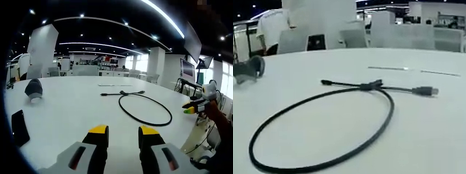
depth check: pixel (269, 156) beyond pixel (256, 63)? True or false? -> False.
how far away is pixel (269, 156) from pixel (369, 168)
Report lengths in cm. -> 11.9
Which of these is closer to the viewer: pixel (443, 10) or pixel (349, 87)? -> pixel (349, 87)
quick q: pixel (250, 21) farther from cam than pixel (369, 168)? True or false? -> True.
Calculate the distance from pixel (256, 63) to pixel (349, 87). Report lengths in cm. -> 48.1
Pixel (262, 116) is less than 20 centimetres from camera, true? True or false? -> False.
